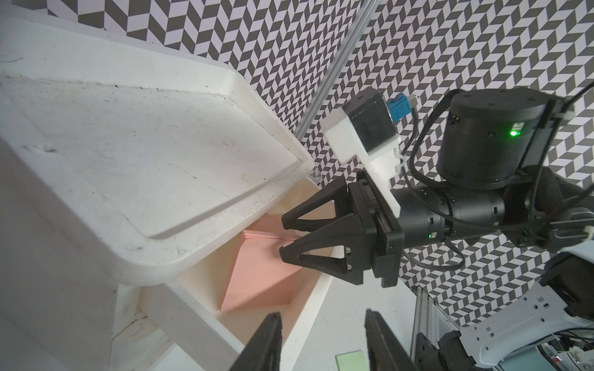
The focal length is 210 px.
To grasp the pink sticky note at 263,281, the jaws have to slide left.
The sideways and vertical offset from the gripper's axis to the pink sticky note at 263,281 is 5.8 centimeters to the left and 9.1 centimeters down.
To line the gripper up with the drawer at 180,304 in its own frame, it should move 9.2 centimeters to the left and 3.5 centimeters down.
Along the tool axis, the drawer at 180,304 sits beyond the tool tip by 3.3 centimeters.
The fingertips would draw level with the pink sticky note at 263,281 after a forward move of 10.4 centimeters.
